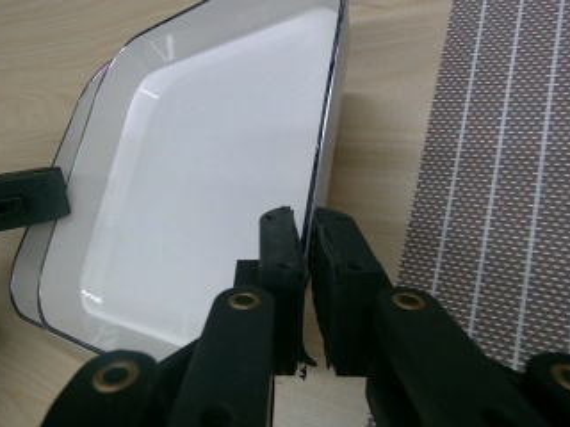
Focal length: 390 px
**what is distance of the point at (389, 128) to the camera
No need to be exact.**
Roughly 159 mm.

**Along the viewing direction, how far away is the point at (20, 70)? No need to be exact.**
Roughly 323 mm.

**what depth is the point at (2, 362) at
No need to be exact.**
Roughly 213 mm.

